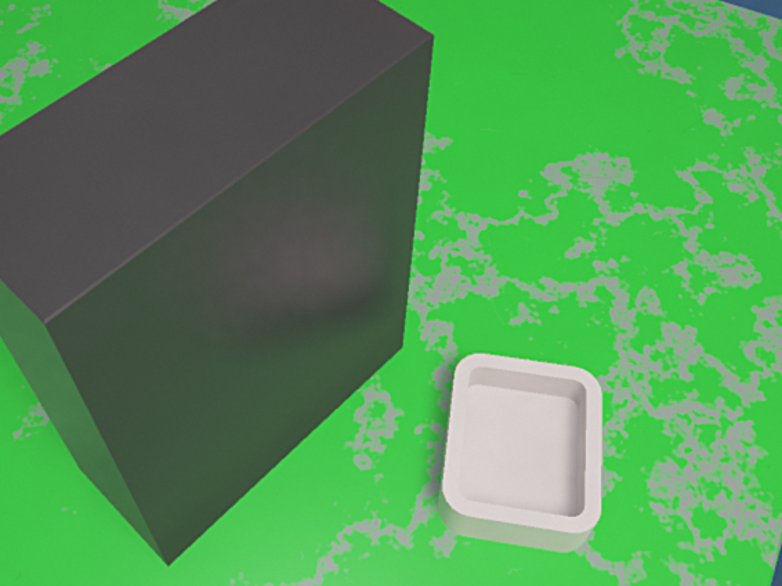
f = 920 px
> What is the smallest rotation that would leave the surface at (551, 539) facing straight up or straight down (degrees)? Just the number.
90
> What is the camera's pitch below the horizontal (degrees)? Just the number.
57
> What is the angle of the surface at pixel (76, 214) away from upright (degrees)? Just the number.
90
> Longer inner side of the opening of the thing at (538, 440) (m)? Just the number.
0.081
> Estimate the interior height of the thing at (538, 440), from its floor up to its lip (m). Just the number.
0.022
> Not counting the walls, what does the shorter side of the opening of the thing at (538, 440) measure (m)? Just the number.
0.066
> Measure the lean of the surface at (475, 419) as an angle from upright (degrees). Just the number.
90
